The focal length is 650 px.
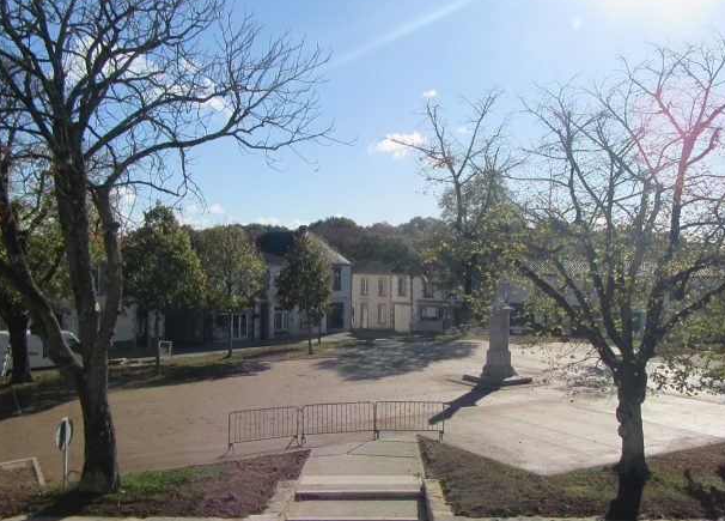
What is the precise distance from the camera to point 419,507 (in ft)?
30.5

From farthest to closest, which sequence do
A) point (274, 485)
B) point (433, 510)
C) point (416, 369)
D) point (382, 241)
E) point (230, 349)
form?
point (382, 241)
point (230, 349)
point (416, 369)
point (274, 485)
point (433, 510)

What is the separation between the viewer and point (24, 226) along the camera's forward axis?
18850 mm

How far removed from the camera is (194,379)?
23720 mm

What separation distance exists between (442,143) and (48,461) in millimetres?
26353

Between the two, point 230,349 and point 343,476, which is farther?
point 230,349

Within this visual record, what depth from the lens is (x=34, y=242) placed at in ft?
66.7

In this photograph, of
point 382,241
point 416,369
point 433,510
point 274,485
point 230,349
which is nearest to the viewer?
point 433,510

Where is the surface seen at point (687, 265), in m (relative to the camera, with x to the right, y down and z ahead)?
(4.75, 0.07, 9.24)

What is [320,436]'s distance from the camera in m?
14.0

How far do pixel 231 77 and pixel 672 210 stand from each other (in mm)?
7013

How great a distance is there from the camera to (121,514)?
8617mm

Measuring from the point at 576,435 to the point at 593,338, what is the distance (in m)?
4.34

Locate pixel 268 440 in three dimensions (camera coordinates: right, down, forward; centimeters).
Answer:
(-197, 380, 1389)

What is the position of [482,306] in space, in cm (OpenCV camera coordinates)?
(209, 79, 1118)

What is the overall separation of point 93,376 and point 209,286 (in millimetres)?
19663

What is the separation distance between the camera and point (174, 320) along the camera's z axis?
41.5 meters

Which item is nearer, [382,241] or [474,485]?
[474,485]

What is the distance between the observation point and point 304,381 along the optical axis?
22.8 meters

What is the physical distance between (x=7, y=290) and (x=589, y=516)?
59.2ft

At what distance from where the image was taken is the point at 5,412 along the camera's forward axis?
58.4ft

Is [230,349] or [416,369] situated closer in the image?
[416,369]

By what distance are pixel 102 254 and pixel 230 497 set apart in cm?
1383
